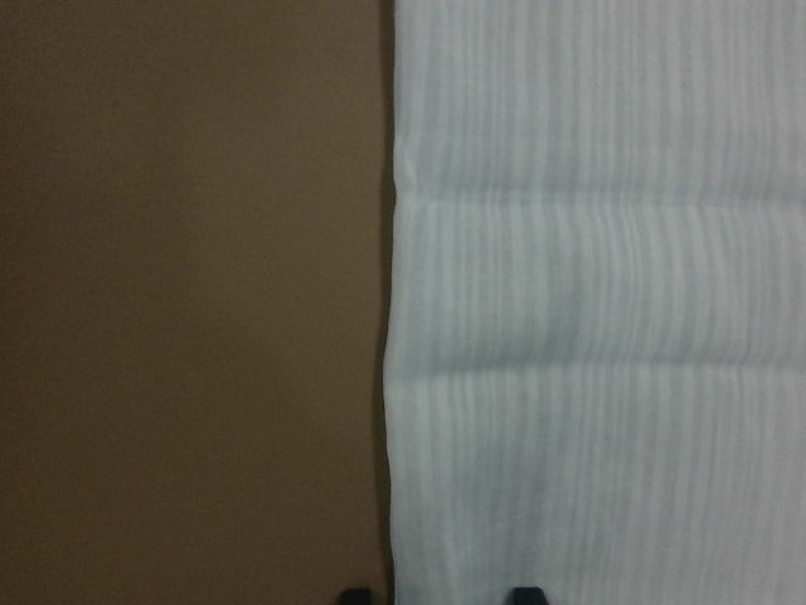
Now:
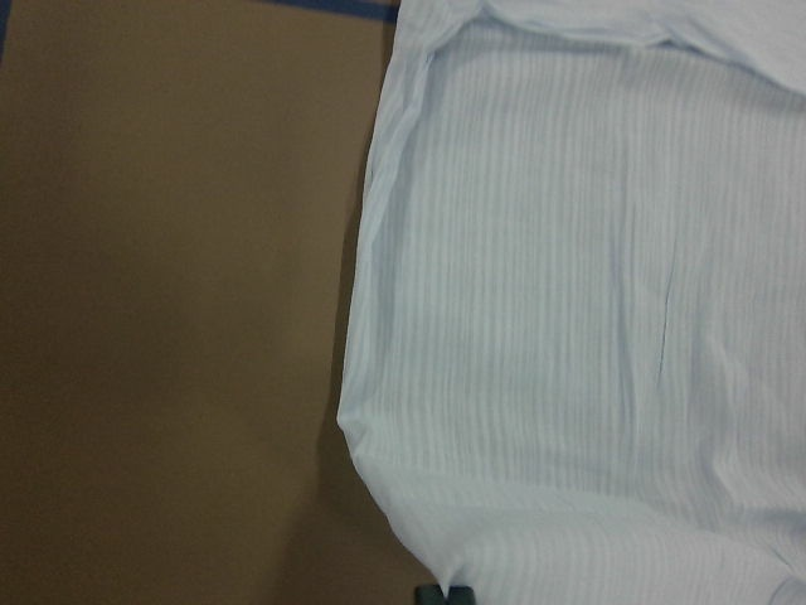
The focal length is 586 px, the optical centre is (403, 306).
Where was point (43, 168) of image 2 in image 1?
out of view
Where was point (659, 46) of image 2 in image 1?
out of view
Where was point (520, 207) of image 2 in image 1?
out of view
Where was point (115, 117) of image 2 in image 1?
out of view
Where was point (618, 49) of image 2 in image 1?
out of view
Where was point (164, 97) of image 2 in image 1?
out of view
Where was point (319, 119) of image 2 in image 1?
out of view
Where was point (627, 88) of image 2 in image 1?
out of view
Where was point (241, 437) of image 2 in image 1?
[211, 115]
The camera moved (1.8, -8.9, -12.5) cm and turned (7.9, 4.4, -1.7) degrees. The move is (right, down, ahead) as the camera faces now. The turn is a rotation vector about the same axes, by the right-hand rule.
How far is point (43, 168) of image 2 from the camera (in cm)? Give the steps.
Same point in image 1: out of view, so can't triangulate
Depth by eye ≈ 27.4 cm
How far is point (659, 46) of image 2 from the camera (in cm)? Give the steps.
Same point in image 1: out of view, so can't triangulate
Depth by eye ≈ 31.8 cm
